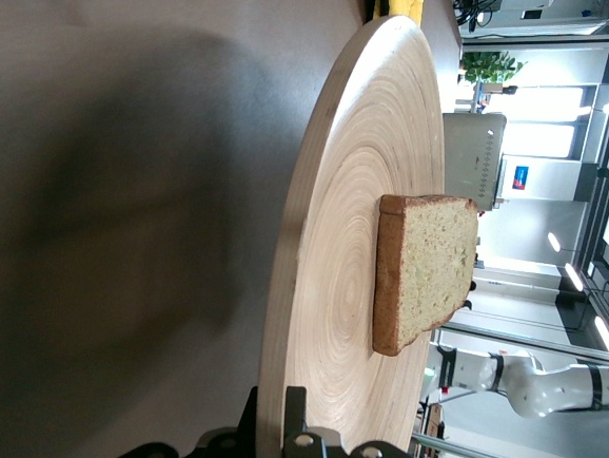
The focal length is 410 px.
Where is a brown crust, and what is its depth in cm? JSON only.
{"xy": [392, 206], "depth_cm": 26.1}
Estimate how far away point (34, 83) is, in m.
0.119
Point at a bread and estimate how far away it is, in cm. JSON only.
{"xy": [428, 234], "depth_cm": 28.4}
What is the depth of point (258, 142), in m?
0.247
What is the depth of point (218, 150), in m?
0.210
